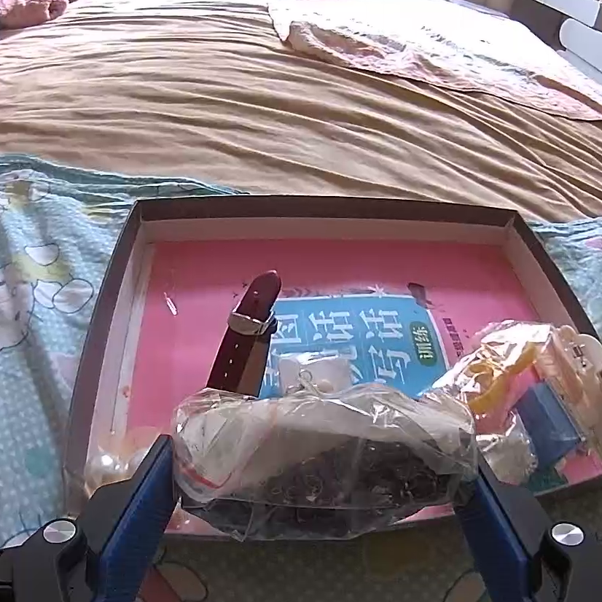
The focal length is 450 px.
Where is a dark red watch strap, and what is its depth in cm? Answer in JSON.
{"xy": [240, 341], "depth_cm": 18.6}
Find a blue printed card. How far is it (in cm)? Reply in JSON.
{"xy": [349, 335], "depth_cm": 27.3}
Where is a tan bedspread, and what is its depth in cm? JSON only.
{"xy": [276, 109], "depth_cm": 48.4}
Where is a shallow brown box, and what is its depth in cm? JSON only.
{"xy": [327, 208], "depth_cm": 32.0}
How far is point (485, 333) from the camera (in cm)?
28.6
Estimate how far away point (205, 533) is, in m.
0.16
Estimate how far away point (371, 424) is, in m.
0.09
